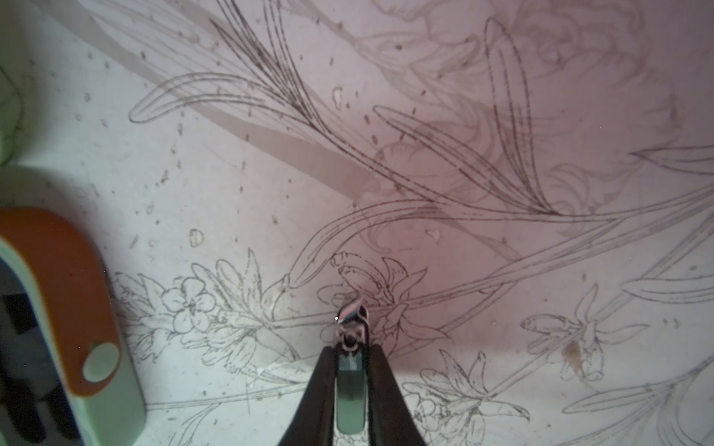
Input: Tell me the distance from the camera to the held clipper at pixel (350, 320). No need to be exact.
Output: ~9 centimeters
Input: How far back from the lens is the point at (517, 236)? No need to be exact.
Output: ~9 centimeters
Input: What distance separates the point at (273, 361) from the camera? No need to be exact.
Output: ~10 centimeters
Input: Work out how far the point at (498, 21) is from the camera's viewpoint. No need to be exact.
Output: ~8 centimeters
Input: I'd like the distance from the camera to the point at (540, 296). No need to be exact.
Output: ~9 centimeters
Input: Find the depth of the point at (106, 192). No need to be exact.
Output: ~9 centimeters
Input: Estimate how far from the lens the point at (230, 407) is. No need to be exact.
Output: ~11 centimeters
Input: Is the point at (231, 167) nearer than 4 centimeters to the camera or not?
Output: no
